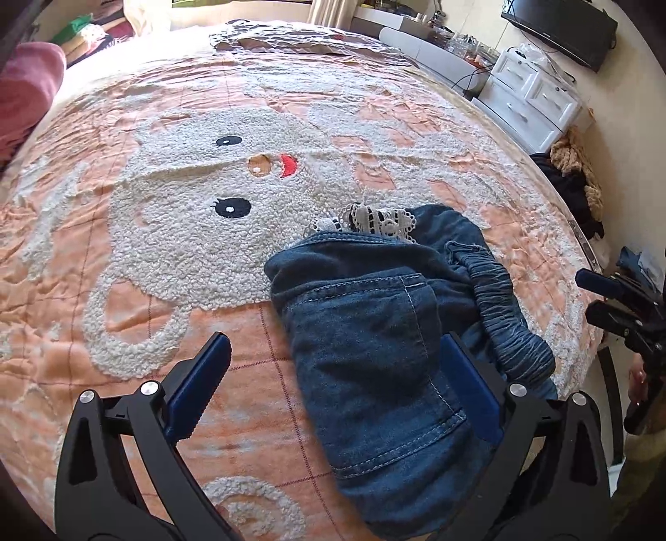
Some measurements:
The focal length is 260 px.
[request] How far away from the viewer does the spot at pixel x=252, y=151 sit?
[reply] 249 millimeters.
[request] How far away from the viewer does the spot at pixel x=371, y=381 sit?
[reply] 115 millimeters.
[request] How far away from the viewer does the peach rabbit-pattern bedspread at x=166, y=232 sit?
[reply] 176 millimeters.
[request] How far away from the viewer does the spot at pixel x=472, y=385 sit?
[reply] 75 millimeters.
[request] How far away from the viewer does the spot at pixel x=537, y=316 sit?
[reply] 210 millimeters.
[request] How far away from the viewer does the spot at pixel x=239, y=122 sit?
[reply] 277 millimeters.
